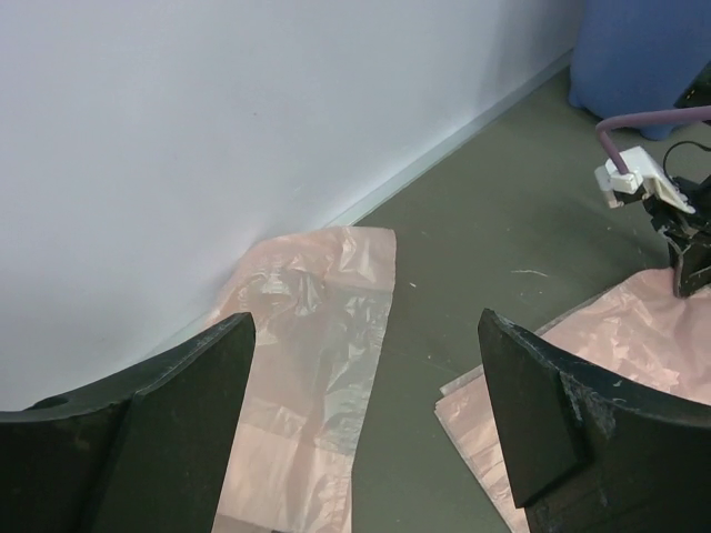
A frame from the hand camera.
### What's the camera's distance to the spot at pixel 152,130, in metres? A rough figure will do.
It's about 0.35 metres away.

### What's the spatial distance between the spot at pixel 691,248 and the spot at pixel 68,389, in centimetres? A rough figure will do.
They're about 65 centimetres apart.

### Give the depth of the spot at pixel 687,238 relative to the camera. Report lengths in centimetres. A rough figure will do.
The depth is 39 centimetres.

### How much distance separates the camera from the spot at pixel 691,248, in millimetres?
Close to 407 millimetres.

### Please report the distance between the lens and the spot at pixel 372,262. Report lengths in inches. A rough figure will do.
The spot at pixel 372,262 sits about 20 inches away.

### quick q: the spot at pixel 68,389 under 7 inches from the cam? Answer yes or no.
No.

